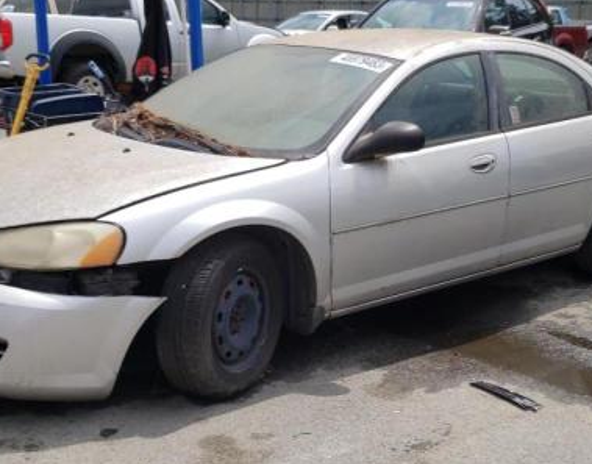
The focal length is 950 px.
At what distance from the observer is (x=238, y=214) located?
12.8ft

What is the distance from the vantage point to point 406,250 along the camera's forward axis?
456 centimetres

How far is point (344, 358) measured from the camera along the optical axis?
464cm

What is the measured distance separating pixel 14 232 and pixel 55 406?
776mm

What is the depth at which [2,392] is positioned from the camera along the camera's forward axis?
3.65 meters

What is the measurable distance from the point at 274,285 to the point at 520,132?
1.79 meters

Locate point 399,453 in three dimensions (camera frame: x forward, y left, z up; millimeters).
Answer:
(3699, -398, -855)

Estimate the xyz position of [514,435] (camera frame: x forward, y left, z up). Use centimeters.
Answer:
(390, -89, -82)

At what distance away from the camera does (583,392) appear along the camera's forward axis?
4.35 m

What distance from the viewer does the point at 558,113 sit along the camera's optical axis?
17.8ft

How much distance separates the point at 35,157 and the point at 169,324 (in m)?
1.15

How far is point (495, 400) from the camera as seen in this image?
13.9 feet

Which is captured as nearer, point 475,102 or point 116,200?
point 116,200

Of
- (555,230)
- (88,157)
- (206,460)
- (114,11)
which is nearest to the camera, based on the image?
(206,460)

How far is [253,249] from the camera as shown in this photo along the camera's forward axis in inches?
160

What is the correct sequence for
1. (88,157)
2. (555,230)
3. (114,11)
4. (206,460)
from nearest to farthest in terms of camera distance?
(206,460)
(88,157)
(555,230)
(114,11)

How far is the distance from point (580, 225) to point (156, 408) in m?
2.84

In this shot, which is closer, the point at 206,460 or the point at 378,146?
the point at 206,460

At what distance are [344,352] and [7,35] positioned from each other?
8.32 meters

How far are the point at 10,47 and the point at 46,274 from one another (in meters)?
8.69

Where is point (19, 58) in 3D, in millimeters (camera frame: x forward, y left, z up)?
(11632, 3420, 2144)

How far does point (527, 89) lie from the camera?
5262 millimetres

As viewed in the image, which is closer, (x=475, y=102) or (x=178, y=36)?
(x=475, y=102)
